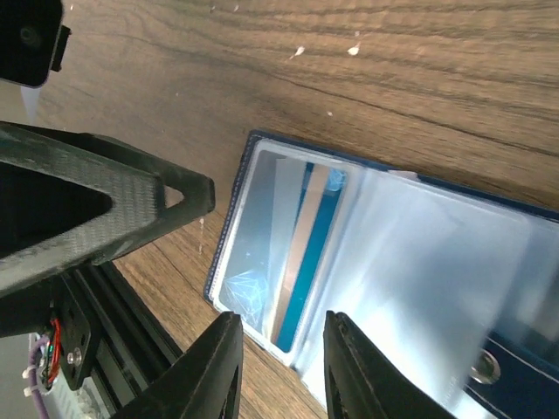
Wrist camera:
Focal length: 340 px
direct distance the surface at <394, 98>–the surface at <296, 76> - 5.7 cm
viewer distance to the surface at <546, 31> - 11.2 cm
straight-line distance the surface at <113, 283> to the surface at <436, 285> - 27.1 cm
